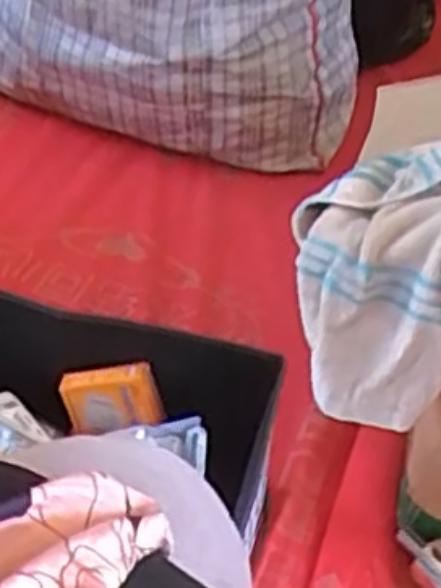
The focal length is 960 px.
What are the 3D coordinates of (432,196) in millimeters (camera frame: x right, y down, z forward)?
(163, -75, 749)

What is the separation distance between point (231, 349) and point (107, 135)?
64.2 cm

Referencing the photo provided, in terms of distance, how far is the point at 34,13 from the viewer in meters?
1.298

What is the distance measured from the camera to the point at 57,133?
1.434m

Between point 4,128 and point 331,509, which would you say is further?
point 4,128

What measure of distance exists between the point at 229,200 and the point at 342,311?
0.598 meters

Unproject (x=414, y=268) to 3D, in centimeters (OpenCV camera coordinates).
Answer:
(14.3, -1.9, 71.8)

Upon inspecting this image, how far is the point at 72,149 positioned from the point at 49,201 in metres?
0.125

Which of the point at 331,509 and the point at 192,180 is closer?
the point at 331,509

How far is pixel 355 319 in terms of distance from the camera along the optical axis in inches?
29.70

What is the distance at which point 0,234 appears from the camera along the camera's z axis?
125.0 cm

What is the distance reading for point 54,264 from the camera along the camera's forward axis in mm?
1222

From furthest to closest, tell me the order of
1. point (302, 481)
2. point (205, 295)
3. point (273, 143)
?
point (273, 143) → point (205, 295) → point (302, 481)

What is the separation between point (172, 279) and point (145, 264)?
0.142 ft

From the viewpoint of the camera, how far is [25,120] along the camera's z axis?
1.452 metres

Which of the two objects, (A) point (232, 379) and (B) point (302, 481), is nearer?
(A) point (232, 379)

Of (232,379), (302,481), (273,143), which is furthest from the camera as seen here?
(273,143)

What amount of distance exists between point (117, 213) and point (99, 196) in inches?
1.97

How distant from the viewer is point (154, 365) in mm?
883

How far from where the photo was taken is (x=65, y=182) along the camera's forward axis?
1.359 m

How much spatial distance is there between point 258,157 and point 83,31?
301 mm

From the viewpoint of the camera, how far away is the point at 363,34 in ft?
5.456

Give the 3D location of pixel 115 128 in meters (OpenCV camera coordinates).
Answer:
(-0.152, -0.241, 1.384)
